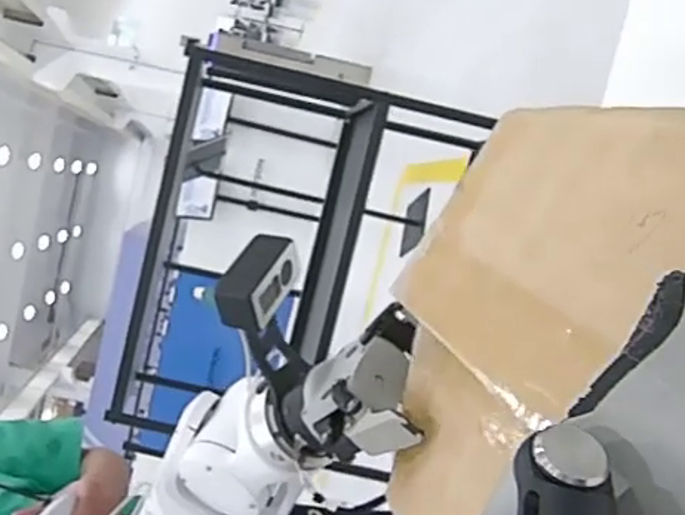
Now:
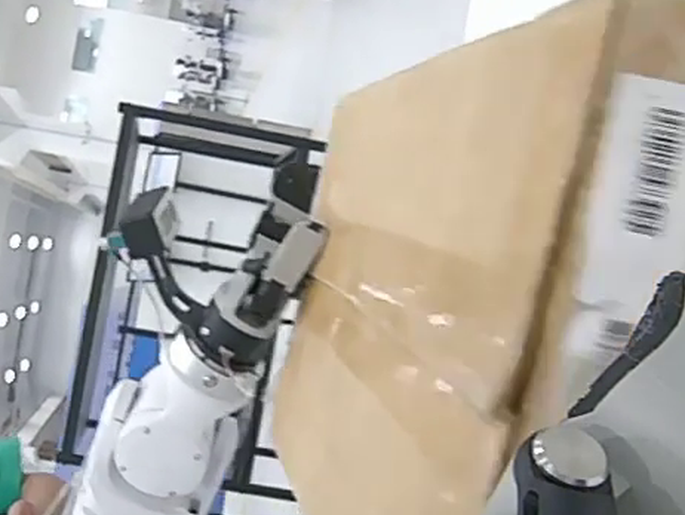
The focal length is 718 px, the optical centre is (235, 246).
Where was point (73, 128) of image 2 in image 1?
[121, 52]
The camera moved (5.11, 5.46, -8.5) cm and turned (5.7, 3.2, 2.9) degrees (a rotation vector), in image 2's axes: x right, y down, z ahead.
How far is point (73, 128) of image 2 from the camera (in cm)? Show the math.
Match in image 1: (121, 52)
Lens distortion: small
With the camera's turn undone = (121, 52) rotated by (-5.7, -3.2, -2.9) degrees = (75, 132)
Parallax in y = 132 − 128 = 4 px, too small to triangulate
Depth by eye ≈ 596.9 cm
